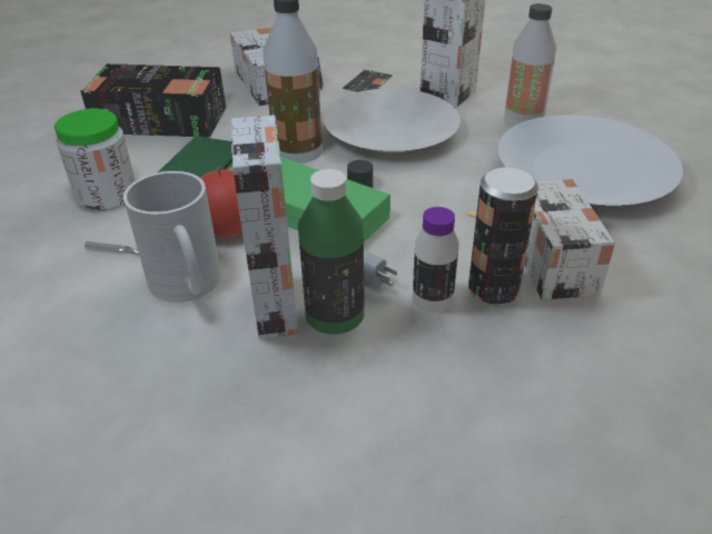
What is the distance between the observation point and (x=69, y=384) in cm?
60.0

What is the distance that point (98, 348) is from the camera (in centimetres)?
63.4

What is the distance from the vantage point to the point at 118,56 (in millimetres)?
1195

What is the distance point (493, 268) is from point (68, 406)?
0.40m

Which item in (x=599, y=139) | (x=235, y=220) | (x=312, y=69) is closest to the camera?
(x=235, y=220)

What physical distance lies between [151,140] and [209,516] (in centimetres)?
60.8

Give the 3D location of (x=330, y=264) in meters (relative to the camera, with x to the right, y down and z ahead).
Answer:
(-0.022, -0.003, 0.588)

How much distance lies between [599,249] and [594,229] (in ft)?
0.08

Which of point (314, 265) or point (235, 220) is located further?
point (235, 220)

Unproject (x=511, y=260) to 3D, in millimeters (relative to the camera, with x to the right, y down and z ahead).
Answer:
(148, -6, 630)

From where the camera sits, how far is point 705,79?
109.7 centimetres

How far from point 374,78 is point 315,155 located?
0.28m

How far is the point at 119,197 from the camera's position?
0.81m

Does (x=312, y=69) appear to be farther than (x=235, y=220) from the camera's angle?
Yes

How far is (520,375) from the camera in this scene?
0.60m

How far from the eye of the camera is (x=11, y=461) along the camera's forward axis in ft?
1.77

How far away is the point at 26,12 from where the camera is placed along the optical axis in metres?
1.38
